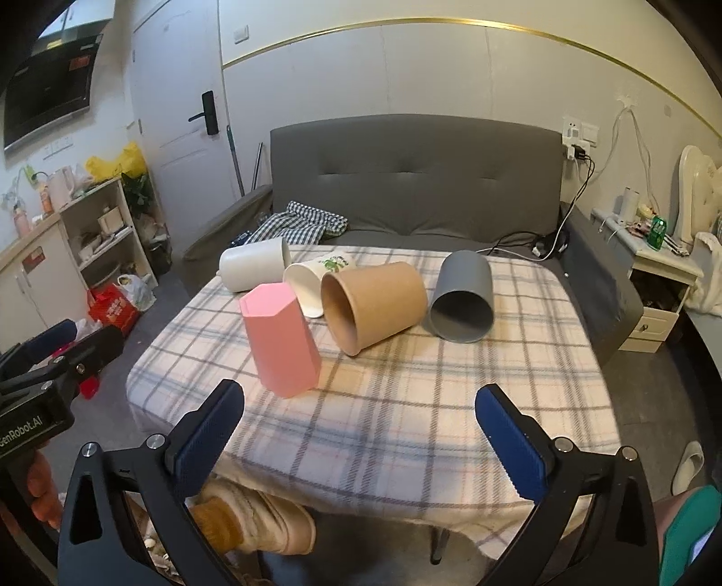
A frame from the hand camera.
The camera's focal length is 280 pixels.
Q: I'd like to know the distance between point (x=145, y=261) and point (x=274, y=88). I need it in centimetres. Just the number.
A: 134.6
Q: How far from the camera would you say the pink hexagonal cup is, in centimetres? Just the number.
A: 22.0
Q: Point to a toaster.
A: Not found.
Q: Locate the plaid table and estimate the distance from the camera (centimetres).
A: (x=406, y=406), 23.7 cm
